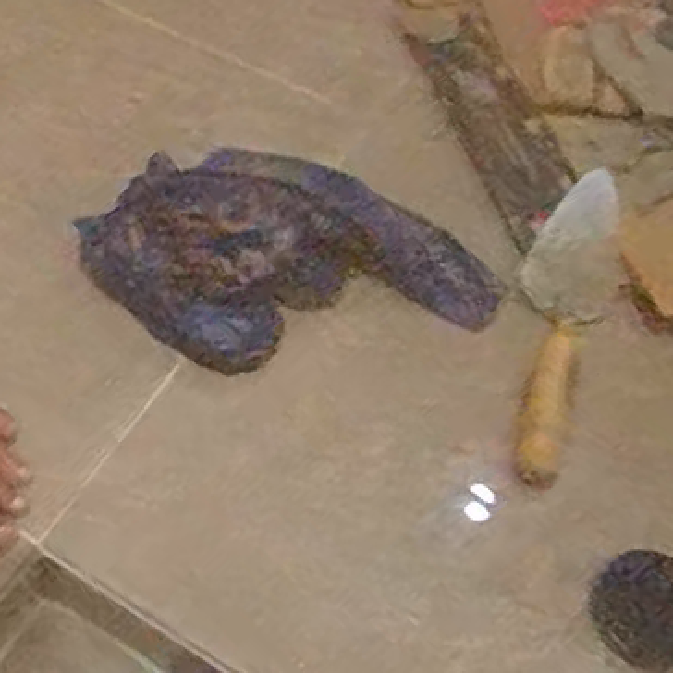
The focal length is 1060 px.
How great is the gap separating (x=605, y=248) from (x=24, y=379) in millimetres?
486

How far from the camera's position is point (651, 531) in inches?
31.11

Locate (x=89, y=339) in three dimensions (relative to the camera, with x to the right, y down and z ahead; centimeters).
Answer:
(-19.3, 0.3, 81.1)

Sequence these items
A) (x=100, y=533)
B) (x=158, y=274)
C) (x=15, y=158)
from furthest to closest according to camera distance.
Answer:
(x=15, y=158), (x=158, y=274), (x=100, y=533)

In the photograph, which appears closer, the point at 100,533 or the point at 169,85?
the point at 100,533

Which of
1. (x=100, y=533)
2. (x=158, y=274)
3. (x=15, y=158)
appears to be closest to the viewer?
(x=100, y=533)

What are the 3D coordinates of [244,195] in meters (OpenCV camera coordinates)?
(-0.072, -0.112, 0.829)

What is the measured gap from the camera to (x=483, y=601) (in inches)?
29.79

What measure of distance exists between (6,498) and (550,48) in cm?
65.4

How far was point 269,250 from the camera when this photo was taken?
807 millimetres

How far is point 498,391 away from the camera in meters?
0.825

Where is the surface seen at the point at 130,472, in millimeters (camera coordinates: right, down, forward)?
(-151, 100, 770)

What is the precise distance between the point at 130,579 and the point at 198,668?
3.51 inches

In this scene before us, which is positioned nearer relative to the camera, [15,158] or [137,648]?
[137,648]

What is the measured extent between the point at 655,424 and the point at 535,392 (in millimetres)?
99

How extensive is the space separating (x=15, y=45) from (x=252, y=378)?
1.438 ft

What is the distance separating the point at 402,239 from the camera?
2.853 feet

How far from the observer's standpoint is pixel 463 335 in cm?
84.7

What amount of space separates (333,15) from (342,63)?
71 mm

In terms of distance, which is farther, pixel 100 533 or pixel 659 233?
pixel 659 233

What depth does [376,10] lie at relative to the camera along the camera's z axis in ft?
3.537

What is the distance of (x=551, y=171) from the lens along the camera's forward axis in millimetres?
964

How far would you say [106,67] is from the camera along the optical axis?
3.233 ft
